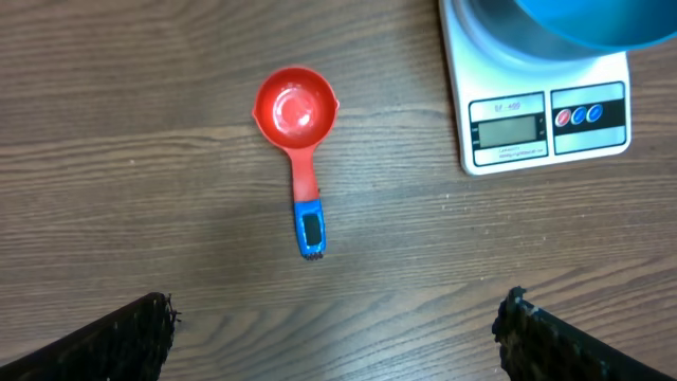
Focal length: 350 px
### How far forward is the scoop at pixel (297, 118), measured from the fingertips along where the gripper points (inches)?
8.6 in.

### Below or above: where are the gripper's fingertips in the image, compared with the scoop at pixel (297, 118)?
Below.

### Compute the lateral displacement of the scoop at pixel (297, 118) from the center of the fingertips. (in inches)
Left: 1.4 in.

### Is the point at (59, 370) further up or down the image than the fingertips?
Down.

